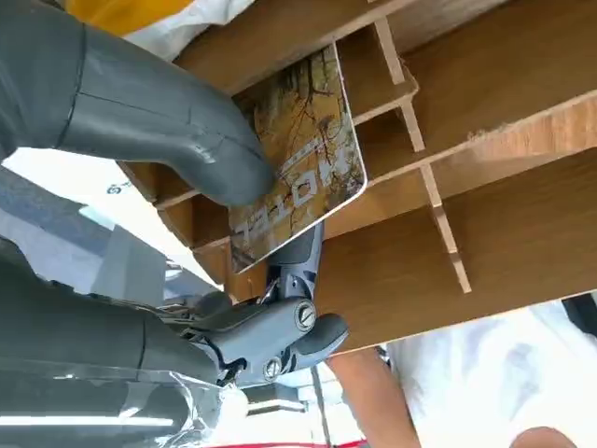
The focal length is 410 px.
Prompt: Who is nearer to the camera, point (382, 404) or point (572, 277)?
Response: Point (572, 277)

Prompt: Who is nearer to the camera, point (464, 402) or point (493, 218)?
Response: Point (493, 218)

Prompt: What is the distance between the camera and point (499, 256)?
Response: 7.7 inches

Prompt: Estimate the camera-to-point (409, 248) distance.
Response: 8.4 inches

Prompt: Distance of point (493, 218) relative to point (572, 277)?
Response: 1.6 inches

